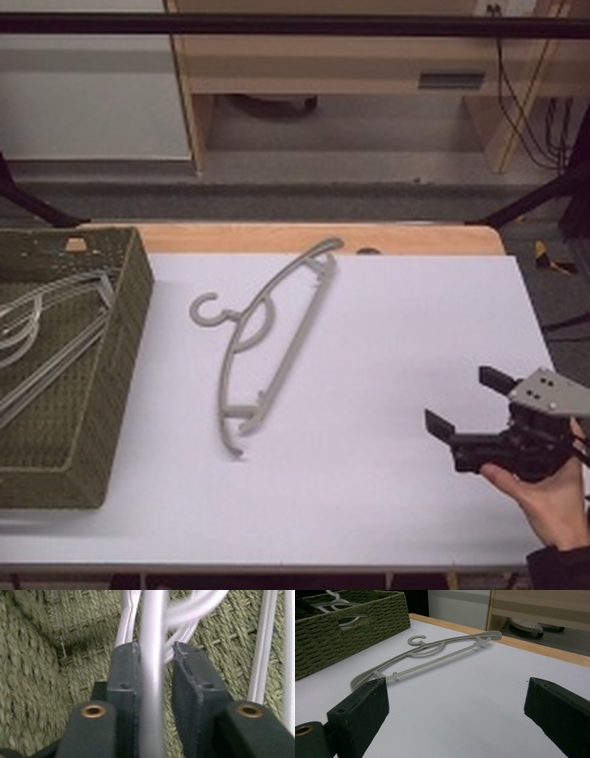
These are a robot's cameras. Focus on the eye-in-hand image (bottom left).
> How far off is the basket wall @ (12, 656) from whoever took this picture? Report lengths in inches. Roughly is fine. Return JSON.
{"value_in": 5}
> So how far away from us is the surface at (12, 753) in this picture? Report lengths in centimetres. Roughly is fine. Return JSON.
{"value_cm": 6}
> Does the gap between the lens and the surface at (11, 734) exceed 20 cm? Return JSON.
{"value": false}
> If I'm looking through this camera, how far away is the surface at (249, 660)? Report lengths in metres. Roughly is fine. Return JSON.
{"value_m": 0.20}
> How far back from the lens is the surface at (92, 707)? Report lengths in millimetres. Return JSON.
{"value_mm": 74}
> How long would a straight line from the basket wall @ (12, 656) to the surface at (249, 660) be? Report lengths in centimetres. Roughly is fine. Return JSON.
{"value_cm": 15}
